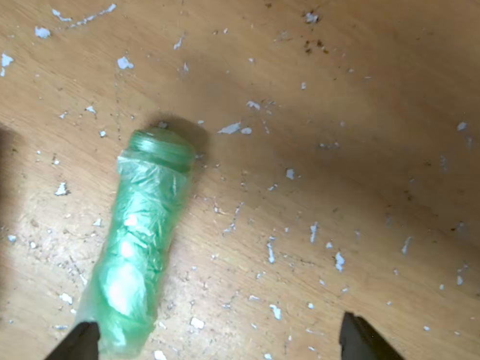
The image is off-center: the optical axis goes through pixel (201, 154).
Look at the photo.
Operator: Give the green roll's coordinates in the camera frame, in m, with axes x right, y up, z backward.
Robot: (-0.046, -0.068, -0.165)
